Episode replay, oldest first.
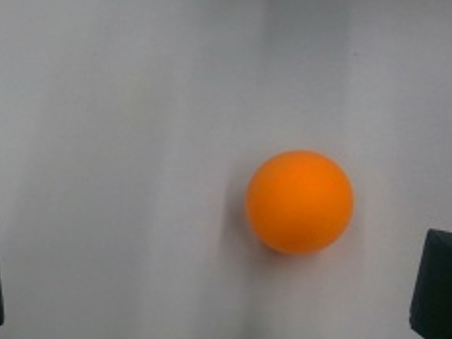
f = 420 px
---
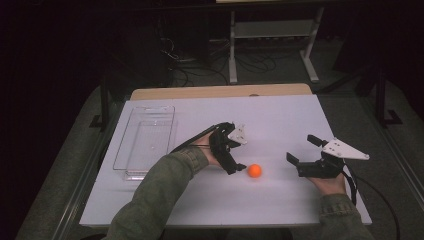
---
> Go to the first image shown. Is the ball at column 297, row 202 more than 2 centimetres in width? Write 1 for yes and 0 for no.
1
